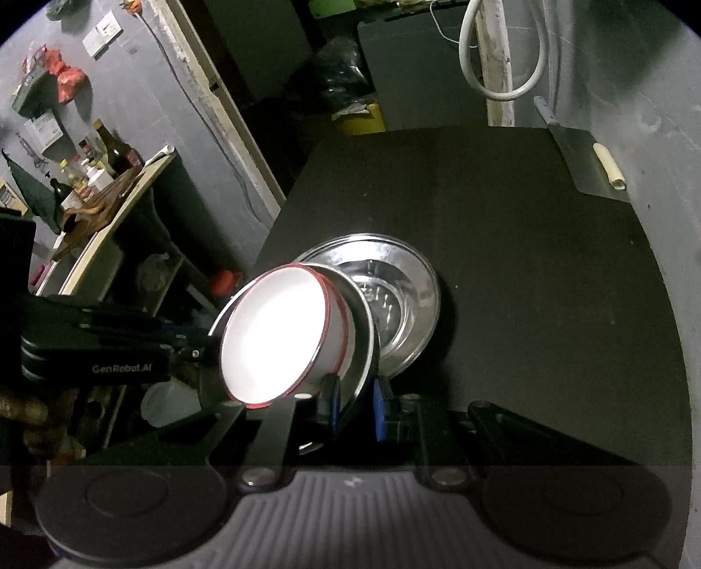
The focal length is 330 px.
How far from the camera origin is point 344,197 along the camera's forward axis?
0.42m

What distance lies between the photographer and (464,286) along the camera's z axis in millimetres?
294

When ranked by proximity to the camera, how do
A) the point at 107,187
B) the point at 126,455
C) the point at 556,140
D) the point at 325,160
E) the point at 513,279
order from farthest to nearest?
the point at 107,187 → the point at 325,160 → the point at 556,140 → the point at 513,279 → the point at 126,455

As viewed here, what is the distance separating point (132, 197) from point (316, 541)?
3.336 ft

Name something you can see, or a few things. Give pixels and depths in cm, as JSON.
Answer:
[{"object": "cleaver", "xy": [582, 161], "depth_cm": 33.5}]

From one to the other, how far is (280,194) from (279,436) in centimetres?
105.8

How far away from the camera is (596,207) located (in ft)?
0.97

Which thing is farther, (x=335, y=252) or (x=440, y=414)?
(x=335, y=252)

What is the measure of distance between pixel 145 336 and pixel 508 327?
0.27 metres

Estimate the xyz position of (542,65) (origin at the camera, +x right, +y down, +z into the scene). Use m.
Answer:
(0.349, -0.450, 0.411)

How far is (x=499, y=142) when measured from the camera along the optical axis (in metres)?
0.41

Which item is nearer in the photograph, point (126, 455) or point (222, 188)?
point (126, 455)

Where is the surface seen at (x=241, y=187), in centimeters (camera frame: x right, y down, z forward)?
(-37.3, -38.3, 96.0)

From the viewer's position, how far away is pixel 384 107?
1010 millimetres

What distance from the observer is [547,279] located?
0.27 metres

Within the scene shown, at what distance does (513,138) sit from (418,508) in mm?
510

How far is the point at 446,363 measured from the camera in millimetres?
259

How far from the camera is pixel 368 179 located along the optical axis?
42.6 cm
